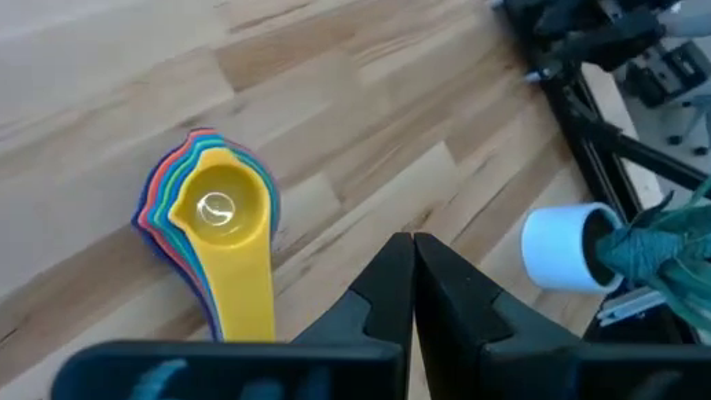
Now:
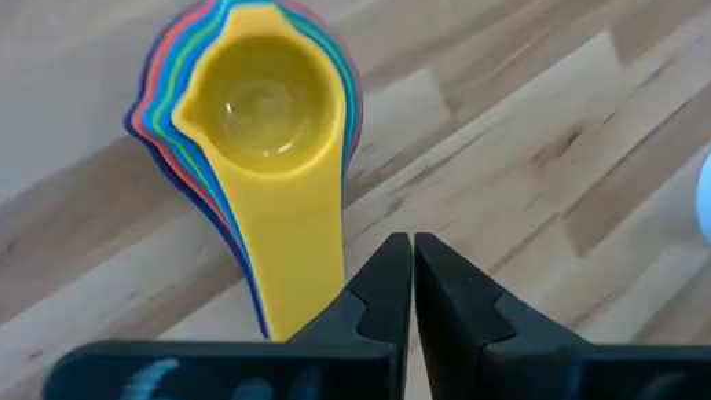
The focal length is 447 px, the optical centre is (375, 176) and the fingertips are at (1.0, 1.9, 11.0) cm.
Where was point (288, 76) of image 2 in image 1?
[233, 187]
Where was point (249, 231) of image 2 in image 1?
[216, 285]
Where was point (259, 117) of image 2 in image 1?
[216, 213]
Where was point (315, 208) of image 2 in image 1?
[256, 268]
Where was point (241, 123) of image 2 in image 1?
[205, 217]
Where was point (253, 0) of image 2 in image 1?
[214, 145]
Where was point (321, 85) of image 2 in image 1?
[254, 190]
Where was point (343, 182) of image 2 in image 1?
[270, 252]
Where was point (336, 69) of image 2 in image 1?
[263, 180]
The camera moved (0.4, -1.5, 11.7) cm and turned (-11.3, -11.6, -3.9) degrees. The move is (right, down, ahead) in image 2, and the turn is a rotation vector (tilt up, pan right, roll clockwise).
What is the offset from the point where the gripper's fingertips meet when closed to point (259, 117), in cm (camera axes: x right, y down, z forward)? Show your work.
In image 1: (216, 213)
Lens distortion: small
Without the rotation = (216, 213) rotated by (11.3, 11.6, 3.9) degrees = (313, 117)
Shift in x = 313 - 259 = 54 px
Pixels from centre = 313 - 375 = -62 px
Depth = (focal length * move right - pixels from centre * move ahead) / shift = (447 * 0.4 - (-62) * 11.7) / 54 = (178.8 - (-725.4)) / 54 = 904.2 / 54 = 16.7 cm
Right of the camera = (x - centre x) * depth / focal length = (259 - 375) * 16.7 / 447 = -4.3 cm
Down from the camera = (y - centre y) * depth / focal length = (117 - 176) * 16.7 / 447 = -2.2 cm
From the fingertips = (right, down, depth) - fingertips = (-4.3, -2.2, 16.7) - (1.0, 1.9, 11.0) = (-5.3, -4.1, 5.7) cm
Would closing now pinch that exact spot? no
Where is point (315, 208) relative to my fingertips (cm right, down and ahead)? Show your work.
In image 1: (256, 268)
Lens distortion: small
Without the rotation = (256, 268) rotated by (11.3, 11.6, 3.9) degrees = (348, 172)
Shift in y = 172 - 208 = -36 px
Pixels from centre = 172 - 176 = -4 px
Depth = (focal length * move down - pixels from centre * move ahead) / shift = (447 * (-1.5) - (-4) * 11.7) / (-36) = (-670.5 - (-46.8)) / (-36) = -623.7 / (-36) = 17.3 cm
Right of the camera = (x - centre x) * depth / focal length = (315 - 375) * 17.3 / 447 = -2.3 cm
Down from the camera = (y - centre y) * depth / focal length = (208 - 176) * 17.3 / 447 = 1.2 cm
From the fingertips = (right, down, depth) - fingertips = (-2.3, 1.2, 17.3) - (1.0, 1.9, 11.0) = (-3.3, -0.7, 6.3) cm
Would closing now pinch that exact spot? no
